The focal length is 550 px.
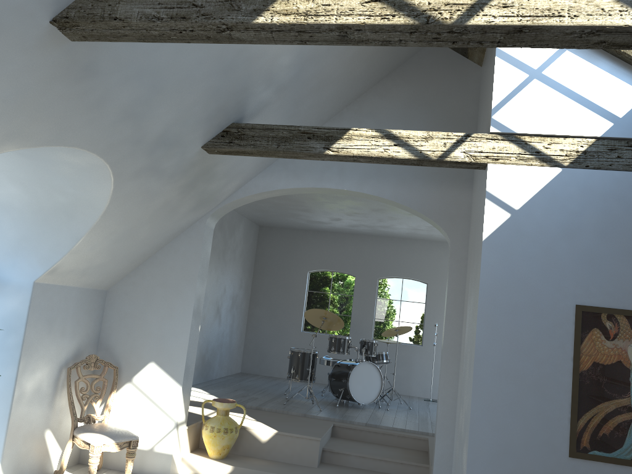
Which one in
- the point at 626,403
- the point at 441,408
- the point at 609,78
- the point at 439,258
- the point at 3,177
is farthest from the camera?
the point at 439,258

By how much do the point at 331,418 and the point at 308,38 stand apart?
5.55 metres

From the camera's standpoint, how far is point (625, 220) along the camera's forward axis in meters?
3.94

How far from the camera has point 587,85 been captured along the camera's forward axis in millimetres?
4138

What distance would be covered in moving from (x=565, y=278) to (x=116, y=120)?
10.9 feet

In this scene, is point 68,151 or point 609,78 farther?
point 609,78

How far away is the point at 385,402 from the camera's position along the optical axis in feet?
29.3

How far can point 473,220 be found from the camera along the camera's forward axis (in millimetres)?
5089

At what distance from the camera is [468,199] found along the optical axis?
542cm

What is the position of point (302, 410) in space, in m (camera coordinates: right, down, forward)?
(-0.19, 2.34, 7.40)

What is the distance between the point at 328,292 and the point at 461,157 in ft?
22.6

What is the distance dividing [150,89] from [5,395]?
3023mm

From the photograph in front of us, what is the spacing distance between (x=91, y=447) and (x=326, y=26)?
4.34m

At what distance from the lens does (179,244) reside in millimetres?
5904

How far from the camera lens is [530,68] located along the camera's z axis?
13.9ft

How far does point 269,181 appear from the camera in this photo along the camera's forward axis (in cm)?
583

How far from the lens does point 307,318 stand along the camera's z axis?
8.29 m

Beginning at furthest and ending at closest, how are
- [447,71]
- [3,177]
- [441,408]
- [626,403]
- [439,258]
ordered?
[439,258] → [447,71] → [441,408] → [3,177] → [626,403]

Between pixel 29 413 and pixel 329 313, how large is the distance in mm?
4181

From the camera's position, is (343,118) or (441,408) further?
(343,118)

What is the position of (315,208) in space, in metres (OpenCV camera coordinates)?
(-0.01, -0.45, 8.68)

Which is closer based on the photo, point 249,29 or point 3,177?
point 249,29

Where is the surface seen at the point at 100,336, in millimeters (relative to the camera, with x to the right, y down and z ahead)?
(-2319, 1075, 5900)
